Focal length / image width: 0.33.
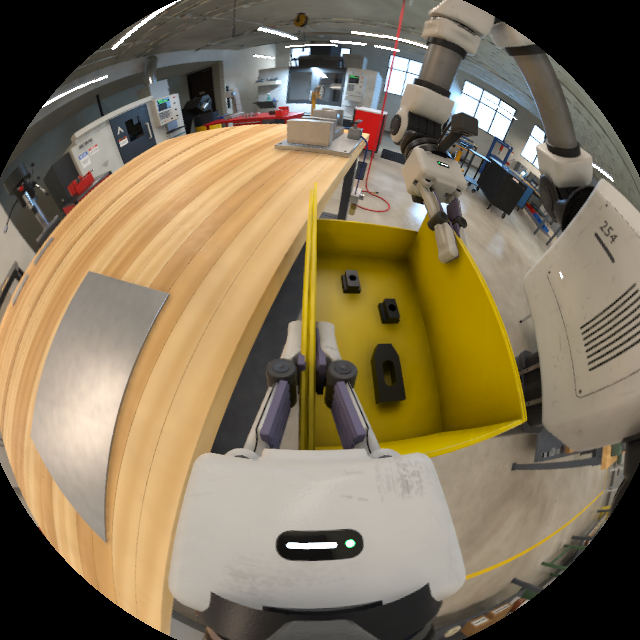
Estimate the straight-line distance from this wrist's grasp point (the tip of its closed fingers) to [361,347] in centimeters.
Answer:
11.8

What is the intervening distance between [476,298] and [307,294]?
0.159 m

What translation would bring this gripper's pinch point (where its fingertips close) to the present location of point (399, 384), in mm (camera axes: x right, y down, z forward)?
(90, 50, 70)

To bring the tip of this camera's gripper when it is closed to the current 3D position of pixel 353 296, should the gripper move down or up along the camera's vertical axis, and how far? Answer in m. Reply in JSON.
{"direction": "up", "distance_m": 0.049}

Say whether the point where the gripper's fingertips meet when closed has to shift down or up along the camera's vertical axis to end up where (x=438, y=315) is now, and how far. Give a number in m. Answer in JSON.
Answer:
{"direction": "up", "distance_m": 0.024}

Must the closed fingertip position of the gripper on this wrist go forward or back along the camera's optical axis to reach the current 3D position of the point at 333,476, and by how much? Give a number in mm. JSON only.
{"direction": "back", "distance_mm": 92}

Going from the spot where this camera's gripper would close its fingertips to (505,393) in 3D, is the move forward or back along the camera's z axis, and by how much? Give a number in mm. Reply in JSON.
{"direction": "back", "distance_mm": 20}

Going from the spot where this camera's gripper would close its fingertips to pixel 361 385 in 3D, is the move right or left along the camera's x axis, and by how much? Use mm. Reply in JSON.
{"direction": "right", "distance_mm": 51}

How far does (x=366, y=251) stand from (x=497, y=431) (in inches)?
11.25

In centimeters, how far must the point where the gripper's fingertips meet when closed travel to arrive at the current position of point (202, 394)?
13.7

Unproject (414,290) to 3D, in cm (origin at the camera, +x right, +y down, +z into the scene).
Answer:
(14.0, -4.4, 29.0)

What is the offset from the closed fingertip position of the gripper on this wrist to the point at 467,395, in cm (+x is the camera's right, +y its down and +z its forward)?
(15.1, 5.6, 2.8)

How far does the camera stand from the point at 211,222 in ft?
1.012

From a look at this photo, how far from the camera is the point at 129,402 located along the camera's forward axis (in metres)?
0.164

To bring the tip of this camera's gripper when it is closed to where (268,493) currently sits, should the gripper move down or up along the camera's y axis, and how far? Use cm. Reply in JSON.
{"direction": "down", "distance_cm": 2.4}

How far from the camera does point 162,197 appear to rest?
366 mm

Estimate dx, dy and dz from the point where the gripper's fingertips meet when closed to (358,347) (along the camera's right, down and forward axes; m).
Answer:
(0.050, 0.013, 0.104)

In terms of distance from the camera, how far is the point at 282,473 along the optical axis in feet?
0.142

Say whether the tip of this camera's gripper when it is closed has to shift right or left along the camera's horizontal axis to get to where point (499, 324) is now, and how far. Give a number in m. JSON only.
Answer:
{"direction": "right", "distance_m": 0.156}

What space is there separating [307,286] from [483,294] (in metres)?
0.158
